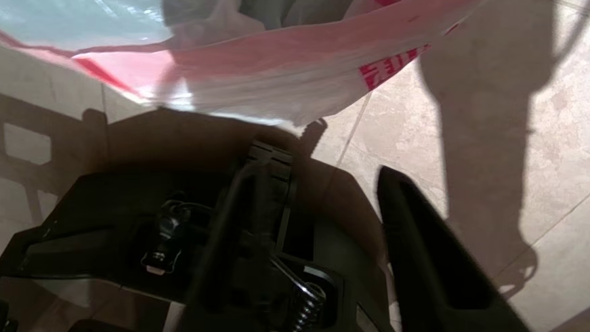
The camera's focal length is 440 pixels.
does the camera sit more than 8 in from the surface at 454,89 Yes
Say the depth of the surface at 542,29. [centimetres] 37.8 cm
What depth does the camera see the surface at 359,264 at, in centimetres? 57.8 cm
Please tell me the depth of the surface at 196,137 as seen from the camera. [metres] 0.538 m
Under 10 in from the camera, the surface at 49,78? No
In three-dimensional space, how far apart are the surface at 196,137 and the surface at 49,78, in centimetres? 18.1 cm
